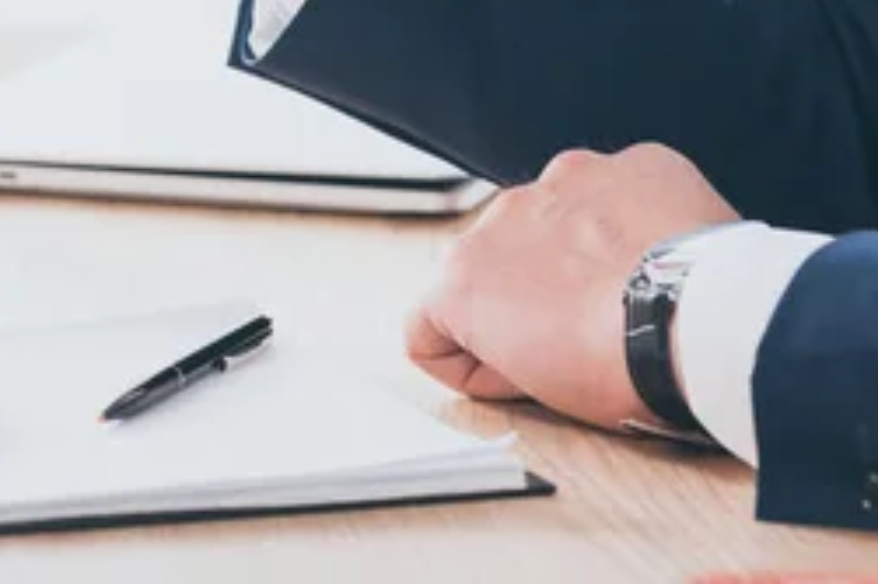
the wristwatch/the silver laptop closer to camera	wristwatch
